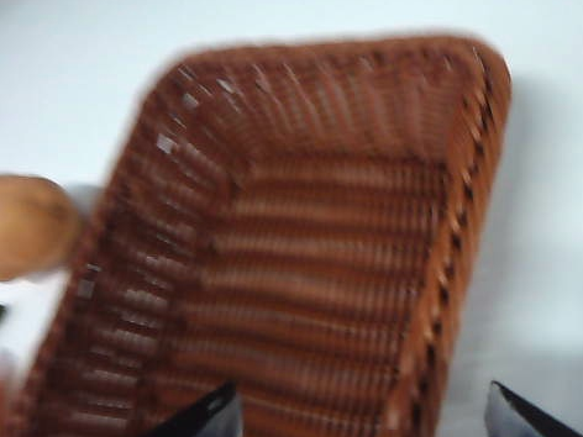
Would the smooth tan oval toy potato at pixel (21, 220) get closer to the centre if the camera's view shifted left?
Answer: Yes
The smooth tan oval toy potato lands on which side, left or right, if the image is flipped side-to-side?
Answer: Right
